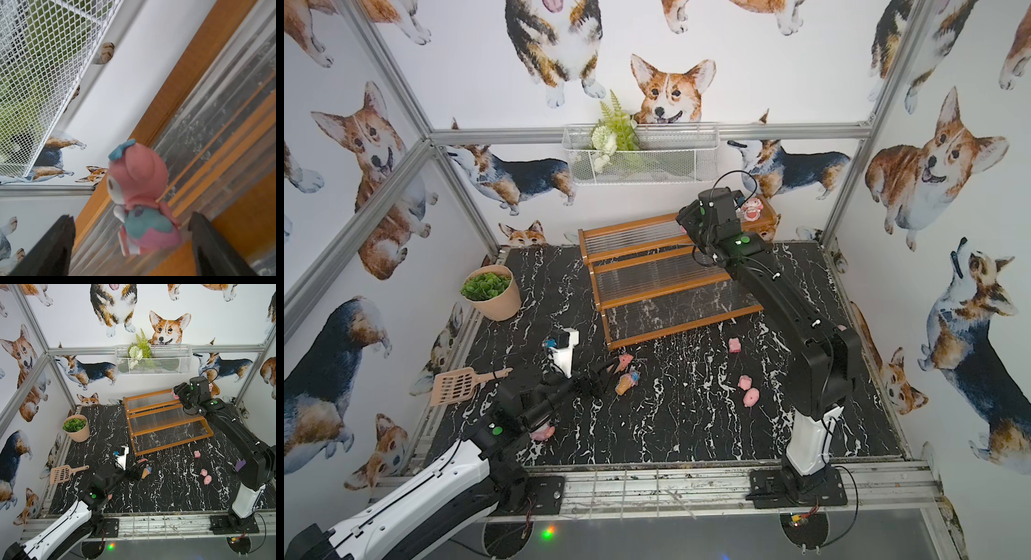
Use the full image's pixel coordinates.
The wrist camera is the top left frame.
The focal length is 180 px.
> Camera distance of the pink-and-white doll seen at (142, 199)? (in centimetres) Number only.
9.2
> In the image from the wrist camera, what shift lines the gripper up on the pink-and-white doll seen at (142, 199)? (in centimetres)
0.4 right; 1.3 up
